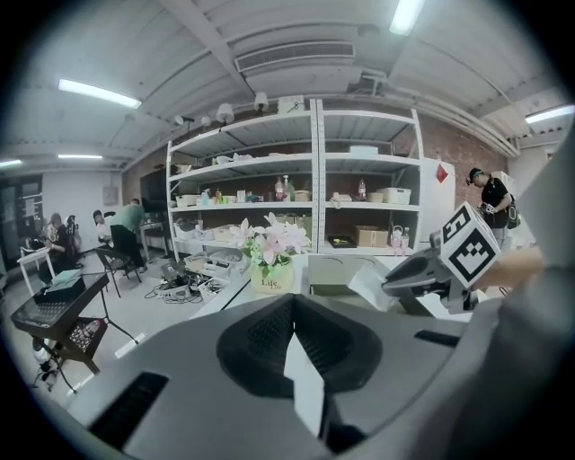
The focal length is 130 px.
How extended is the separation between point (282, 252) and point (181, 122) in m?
2.275

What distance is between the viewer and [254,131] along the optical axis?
1.305 m

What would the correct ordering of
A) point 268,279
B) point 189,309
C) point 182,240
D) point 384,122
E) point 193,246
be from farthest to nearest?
1. point 193,246
2. point 182,240
3. point 189,309
4. point 384,122
5. point 268,279

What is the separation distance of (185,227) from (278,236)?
1729 mm

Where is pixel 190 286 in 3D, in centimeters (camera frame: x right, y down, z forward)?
(-115.6, 66.6, 132.8)

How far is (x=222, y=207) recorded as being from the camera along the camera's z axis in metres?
1.341

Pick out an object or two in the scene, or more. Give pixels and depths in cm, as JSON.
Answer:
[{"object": "bandage box", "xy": [370, 286], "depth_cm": 21.8}]

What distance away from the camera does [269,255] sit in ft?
0.854

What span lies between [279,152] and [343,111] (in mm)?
993

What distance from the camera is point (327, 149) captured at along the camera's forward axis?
5.209 ft

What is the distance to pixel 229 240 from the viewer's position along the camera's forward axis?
1429 millimetres

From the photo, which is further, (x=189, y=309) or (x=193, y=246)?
(x=193, y=246)

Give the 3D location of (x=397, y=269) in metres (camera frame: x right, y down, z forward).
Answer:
(0.207, 0.075, 0.213)

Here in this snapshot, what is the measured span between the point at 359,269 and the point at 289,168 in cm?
141.1

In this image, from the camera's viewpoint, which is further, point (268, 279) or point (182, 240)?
point (182, 240)

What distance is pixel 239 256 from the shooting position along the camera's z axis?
1.657 metres

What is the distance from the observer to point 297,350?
181 millimetres

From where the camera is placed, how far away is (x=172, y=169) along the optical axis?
1.486m
